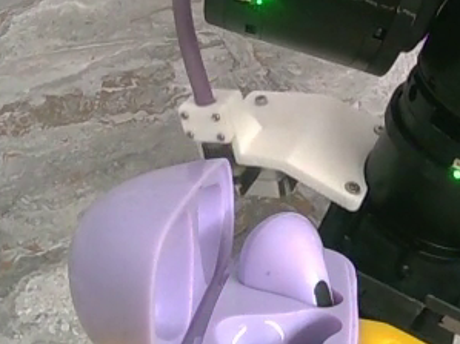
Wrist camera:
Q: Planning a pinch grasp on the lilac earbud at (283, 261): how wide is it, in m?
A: Approximately 0.012 m.
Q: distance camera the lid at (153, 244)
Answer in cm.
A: Somewhere near 6.9 cm.
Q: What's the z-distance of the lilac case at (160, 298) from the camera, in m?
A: It's about 0.069 m away.
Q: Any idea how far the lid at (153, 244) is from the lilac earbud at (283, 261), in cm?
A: About 2.2 cm, straight-line.
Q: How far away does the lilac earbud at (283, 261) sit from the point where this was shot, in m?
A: It's roughly 0.084 m from the lens.
